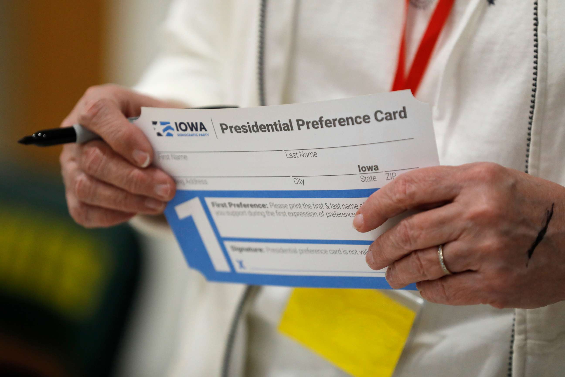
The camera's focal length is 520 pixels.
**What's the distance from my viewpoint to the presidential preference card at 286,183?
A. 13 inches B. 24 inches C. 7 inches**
A.

